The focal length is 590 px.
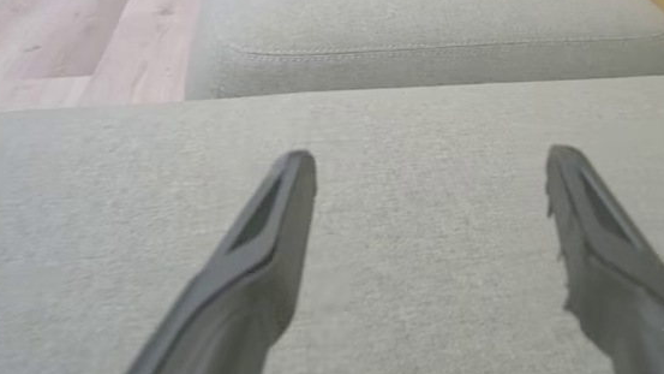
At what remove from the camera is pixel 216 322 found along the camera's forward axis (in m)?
0.078

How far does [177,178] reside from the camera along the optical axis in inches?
13.50

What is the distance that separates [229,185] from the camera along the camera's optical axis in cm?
33.3

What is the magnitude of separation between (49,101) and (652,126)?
43.00 inches

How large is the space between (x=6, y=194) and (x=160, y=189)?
0.269 ft

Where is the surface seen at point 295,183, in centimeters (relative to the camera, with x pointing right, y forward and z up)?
(-0.6, 9.8, 0.1)

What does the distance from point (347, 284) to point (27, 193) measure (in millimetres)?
190

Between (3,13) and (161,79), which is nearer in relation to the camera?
(161,79)

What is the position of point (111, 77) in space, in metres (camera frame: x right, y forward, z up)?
(-0.441, 1.244, 0.225)

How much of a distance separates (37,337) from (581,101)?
34.6 cm

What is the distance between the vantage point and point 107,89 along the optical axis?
1.201 m

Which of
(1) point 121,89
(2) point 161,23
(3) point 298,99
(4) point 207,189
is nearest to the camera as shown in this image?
(4) point 207,189

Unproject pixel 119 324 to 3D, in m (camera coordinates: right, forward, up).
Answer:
(-0.085, 0.263, -0.055)

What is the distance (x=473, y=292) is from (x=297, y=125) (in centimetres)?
17.6

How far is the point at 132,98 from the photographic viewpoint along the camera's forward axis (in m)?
1.161

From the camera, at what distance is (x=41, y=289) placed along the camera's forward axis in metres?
0.281

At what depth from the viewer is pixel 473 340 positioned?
0.240 meters

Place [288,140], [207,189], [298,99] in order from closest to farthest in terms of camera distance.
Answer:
[207,189]
[288,140]
[298,99]

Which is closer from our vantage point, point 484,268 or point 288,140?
point 484,268

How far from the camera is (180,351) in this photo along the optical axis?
0.243 ft

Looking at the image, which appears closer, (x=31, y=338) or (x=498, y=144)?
(x=31, y=338)

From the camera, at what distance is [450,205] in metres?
0.306
